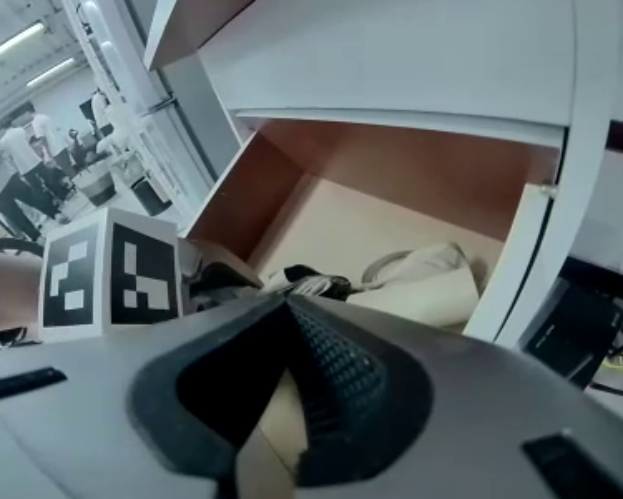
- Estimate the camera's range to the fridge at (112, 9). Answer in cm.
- 21.1 cm
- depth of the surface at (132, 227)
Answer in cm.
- 12.5 cm
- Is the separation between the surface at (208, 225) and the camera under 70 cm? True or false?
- True
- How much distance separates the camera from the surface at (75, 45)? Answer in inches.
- 102.5 in
